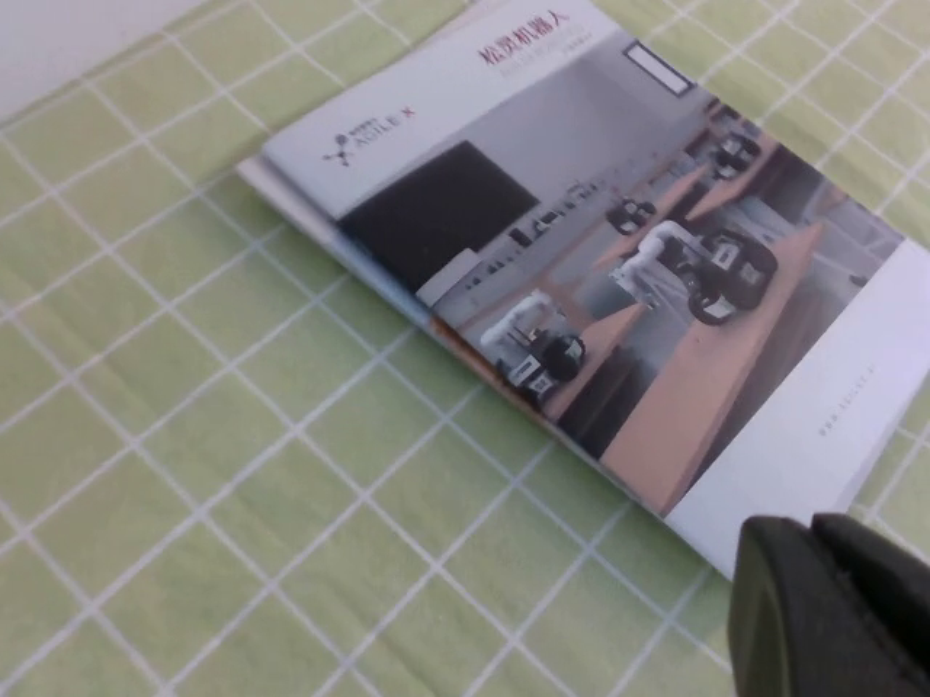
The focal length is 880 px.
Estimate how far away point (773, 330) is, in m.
0.428
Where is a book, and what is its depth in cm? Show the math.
Pixel: (634, 262)
Edge pixels: (394, 64), (878, 455)
Span in pixels = sqrt((878 - 394)**2 + (455 - 64)**2) = 622 px
Actual span ~ 31.8 cm
Distance = focal length * actual span / span in pixels = 880 * 31.8 / 622 = 45.0 cm
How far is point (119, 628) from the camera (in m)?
0.325
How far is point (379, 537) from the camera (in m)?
0.360
